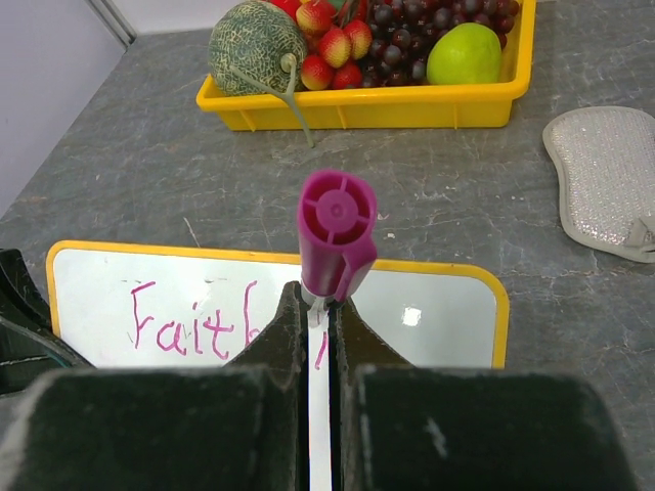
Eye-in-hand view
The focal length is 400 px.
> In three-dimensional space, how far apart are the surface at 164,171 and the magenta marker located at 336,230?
53.7 centimeters
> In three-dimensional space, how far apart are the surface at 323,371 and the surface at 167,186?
38.9 centimeters
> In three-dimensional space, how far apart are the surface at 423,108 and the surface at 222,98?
23.4 centimeters
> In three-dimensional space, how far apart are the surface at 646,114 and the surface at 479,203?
16.7 centimeters
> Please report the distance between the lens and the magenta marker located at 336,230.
6.3 centimeters
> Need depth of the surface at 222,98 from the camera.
47.2 centimeters
